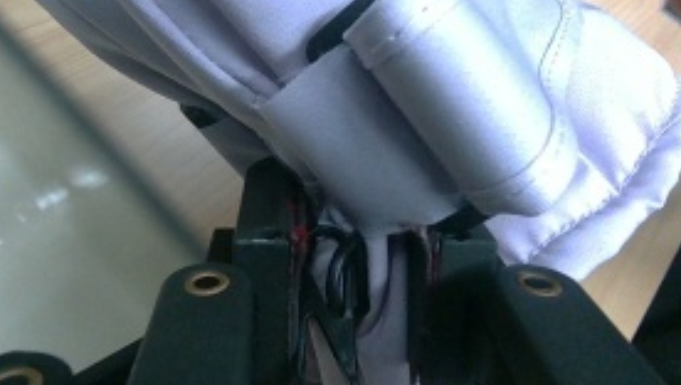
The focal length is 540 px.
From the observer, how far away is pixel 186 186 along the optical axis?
25.5 centimetres

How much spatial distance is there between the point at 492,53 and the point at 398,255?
0.035m

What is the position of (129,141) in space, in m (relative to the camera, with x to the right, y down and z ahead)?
(-0.103, -0.025, 0.252)

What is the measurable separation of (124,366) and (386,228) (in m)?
0.043

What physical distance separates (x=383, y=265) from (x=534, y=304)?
0.080 feet

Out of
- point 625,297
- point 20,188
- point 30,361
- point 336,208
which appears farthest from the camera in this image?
point 625,297

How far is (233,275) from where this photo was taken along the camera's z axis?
7.3 centimetres

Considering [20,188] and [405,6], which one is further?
[20,188]

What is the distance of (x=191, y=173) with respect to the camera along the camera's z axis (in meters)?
0.258

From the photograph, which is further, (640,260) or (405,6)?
(640,260)

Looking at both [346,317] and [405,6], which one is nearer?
[405,6]

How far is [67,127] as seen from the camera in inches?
9.59

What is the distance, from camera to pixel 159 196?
24.7 centimetres

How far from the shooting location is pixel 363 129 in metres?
0.078

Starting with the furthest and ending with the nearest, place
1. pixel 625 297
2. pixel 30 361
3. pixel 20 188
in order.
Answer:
pixel 625 297
pixel 20 188
pixel 30 361

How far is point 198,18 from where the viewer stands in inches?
3.00

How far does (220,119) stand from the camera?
9.6 centimetres

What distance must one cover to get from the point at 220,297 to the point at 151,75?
48 mm

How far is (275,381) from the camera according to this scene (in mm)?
80

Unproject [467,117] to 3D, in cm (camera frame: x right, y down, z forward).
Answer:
(1.6, -1.0, 7.1)

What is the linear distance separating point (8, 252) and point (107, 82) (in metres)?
0.096

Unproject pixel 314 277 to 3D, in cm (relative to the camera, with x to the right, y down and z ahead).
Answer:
(-0.4, 1.4, 8.8)

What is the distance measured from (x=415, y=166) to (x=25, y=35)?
0.253 m
